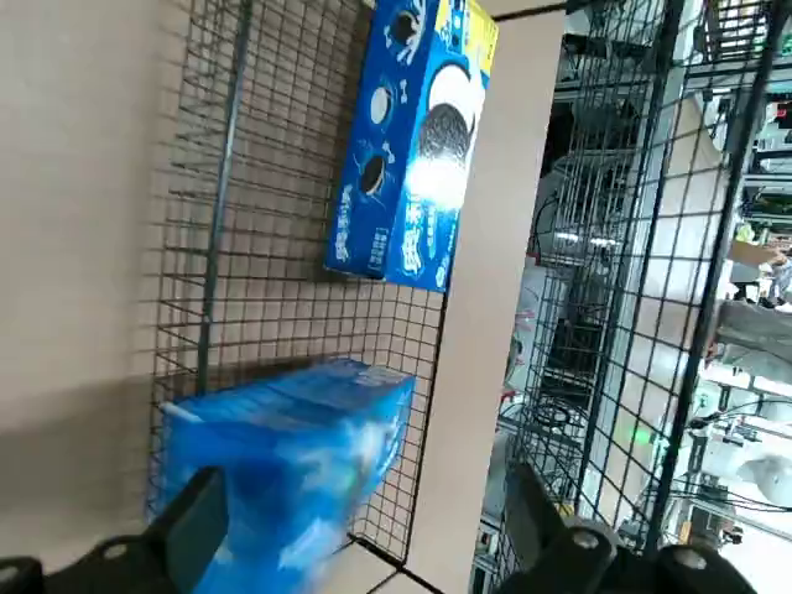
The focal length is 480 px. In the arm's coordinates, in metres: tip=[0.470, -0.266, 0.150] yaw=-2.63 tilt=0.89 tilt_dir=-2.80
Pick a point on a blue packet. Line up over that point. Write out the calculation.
Blue packet: at (284, 446)
Spot straight below the gripper: (292, 427)
Offset right in the picture ≈ -0.009 m
Offset up in the picture ≈ -0.002 m
Picture right, in the arm's axes = (cos(yaw), sin(yaw)) = (cos(-2.63), sin(-2.63)) = (-0.872, -0.490)
Picture up, in the arm's axes = (-sin(yaw), cos(yaw)) = (0.490, -0.872)
Move = offset right × picture right + offset up × picture up = -0.009 × (-0.872, -0.490) + (-0.002) × (0.490, -0.872) = (0.007, 0.006) m
New position = tip + move = (0.470, -0.266) + (0.007, 0.006) = (0.477, -0.260) m
Length of the move = √(0.007² + 0.006²) = 0.009 m
Lined up already (within 0.02 m)? 0.009 < 0.02, so yes
